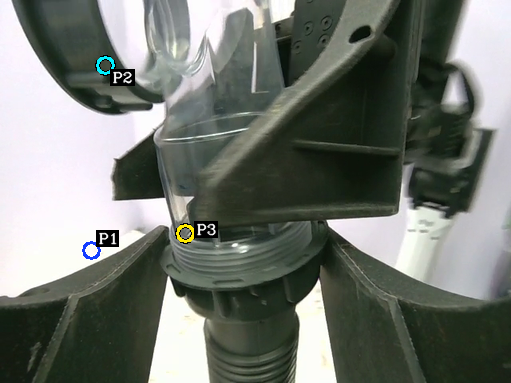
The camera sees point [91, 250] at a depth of eighty-seven centimetres.
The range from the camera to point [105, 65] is ten centimetres.
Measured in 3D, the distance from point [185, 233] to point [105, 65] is six centimetres.
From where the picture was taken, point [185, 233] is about eleven centimetres away.
